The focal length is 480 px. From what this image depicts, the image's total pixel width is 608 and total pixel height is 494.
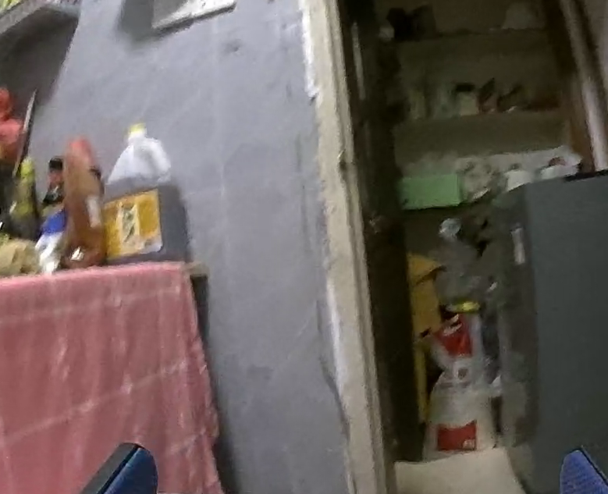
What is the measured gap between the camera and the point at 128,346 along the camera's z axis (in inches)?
22.27

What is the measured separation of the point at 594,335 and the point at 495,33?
1505mm

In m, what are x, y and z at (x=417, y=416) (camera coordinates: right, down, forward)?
(0.388, 0.583, 1.553)

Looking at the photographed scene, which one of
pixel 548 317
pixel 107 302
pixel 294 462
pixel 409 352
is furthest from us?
pixel 409 352

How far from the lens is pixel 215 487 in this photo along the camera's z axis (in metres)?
0.669

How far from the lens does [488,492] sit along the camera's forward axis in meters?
1.192

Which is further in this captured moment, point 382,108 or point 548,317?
point 382,108

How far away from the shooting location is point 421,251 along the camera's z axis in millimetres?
1735

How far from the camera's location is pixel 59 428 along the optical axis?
1.416 feet

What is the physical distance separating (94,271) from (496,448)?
4.816ft

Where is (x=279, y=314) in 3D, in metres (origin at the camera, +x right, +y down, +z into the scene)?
(-0.040, 0.109, 0.774)

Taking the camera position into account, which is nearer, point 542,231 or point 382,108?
point 542,231

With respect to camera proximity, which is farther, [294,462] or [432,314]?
[432,314]

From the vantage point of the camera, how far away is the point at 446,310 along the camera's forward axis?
1687 millimetres

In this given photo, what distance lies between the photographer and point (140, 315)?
60.1cm

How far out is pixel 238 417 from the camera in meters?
0.788

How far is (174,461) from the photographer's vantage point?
60.5cm

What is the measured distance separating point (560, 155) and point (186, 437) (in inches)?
71.72

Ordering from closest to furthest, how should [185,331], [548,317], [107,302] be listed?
1. [107,302]
2. [185,331]
3. [548,317]

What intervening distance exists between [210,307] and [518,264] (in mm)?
765

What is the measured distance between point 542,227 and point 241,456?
794 millimetres

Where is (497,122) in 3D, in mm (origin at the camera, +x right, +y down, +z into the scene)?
(810, -551, 1891)

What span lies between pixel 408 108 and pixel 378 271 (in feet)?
2.741
